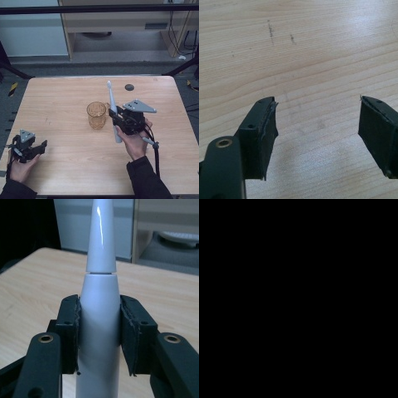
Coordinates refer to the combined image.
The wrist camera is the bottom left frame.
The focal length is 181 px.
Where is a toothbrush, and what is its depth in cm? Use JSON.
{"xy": [99, 323], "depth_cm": 9.2}
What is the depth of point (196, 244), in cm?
171.1
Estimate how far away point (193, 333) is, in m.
0.311
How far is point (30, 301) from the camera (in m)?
0.432
